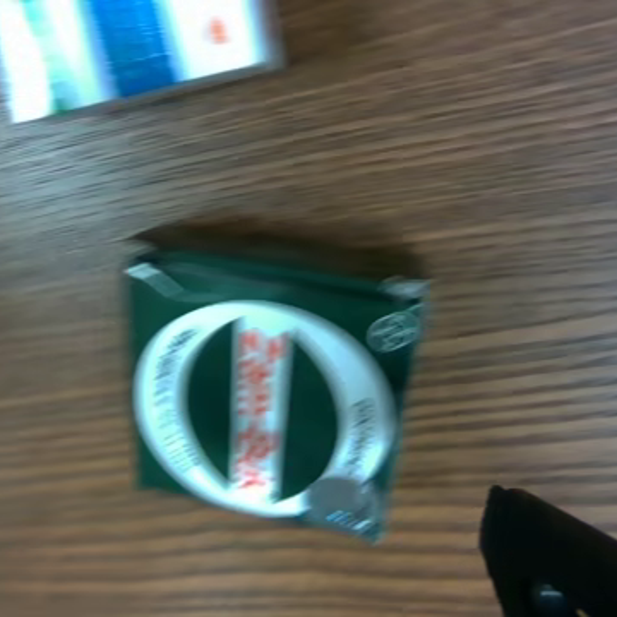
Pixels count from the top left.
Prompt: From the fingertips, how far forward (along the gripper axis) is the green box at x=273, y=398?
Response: around 2.7 centimeters

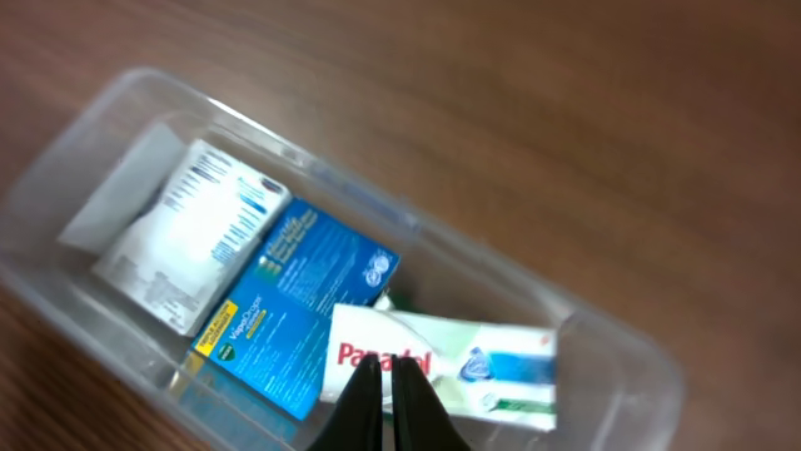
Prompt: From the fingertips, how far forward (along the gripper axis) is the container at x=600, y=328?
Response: around 14.9 centimeters

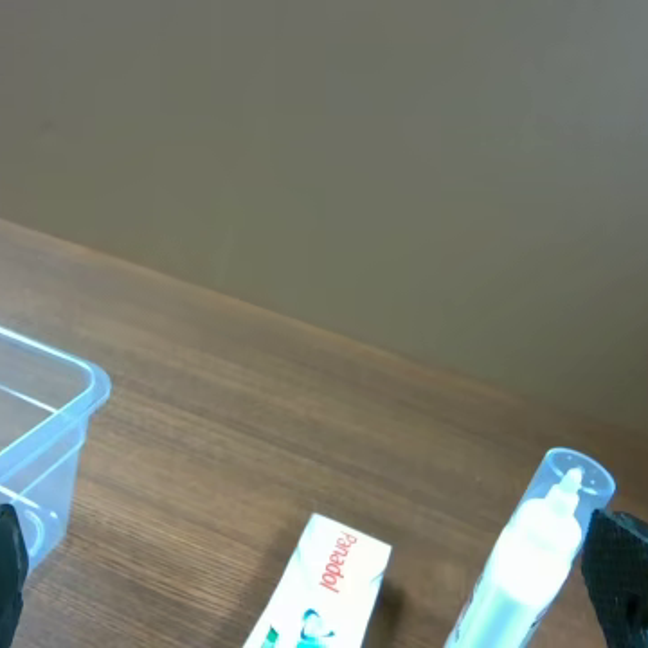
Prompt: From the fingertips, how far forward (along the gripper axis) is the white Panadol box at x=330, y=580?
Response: around 14.8 centimeters

